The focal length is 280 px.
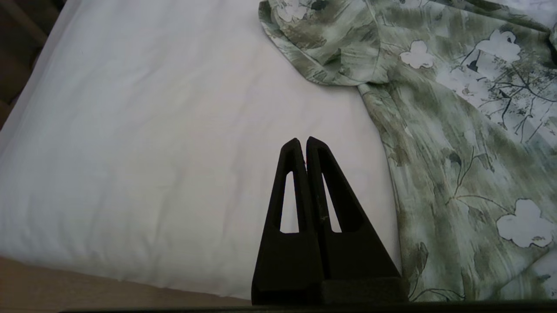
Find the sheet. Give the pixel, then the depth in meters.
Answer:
[130, 130], 0.301 meters

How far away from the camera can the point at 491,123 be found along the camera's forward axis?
292 millimetres

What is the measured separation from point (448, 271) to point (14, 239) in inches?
16.38

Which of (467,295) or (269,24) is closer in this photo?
(467,295)

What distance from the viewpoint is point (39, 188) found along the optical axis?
28.2 centimetres

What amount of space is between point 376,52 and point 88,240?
0.365 meters

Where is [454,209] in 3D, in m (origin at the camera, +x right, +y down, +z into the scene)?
(0.162, 0.046, 0.263)

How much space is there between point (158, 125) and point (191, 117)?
0.036m

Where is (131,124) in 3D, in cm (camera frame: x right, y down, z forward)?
(-16.1, -3.9, 30.3)

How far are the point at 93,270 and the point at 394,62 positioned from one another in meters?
0.392

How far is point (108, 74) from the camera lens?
1.067ft

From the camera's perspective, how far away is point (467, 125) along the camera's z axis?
290 millimetres

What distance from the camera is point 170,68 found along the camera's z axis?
0.330m

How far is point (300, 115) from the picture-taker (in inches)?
12.06

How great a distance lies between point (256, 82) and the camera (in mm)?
323

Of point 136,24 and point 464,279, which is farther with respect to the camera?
point 136,24

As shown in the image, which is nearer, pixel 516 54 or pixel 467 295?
pixel 467 295

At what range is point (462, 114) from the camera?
0.968ft
